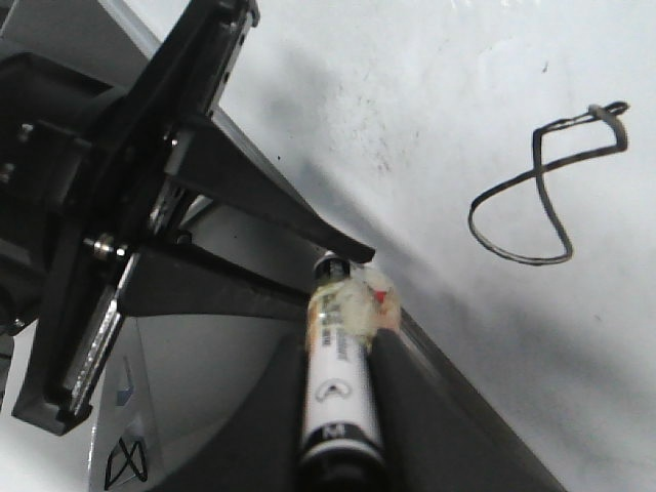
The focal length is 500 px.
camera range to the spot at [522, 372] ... 210 mm
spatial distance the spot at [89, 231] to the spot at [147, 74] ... 52 mm
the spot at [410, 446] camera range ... 69 mm
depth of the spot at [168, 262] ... 153 mm
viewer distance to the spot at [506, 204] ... 199 mm
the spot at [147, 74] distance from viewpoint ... 158 mm
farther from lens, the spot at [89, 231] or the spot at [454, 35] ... the spot at [454, 35]
